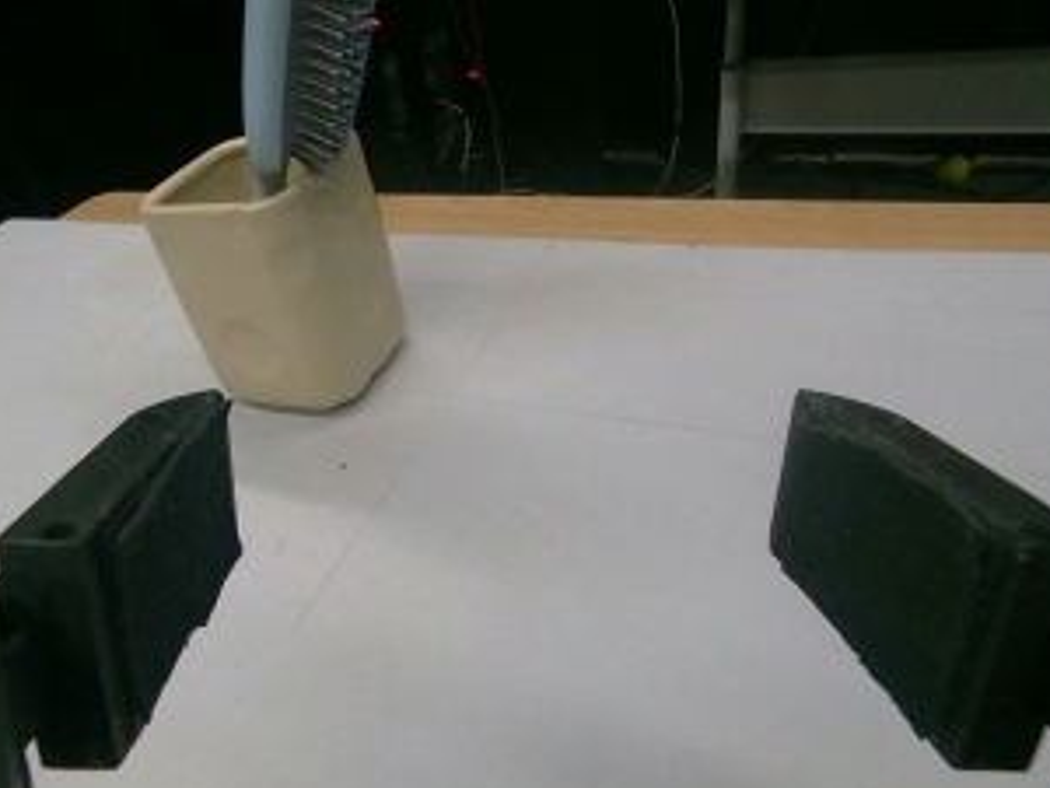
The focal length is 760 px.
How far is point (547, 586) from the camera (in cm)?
26.1
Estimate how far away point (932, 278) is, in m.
0.35
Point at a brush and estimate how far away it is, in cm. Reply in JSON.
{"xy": [306, 33], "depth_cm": 27.4}
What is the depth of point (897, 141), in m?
1.77
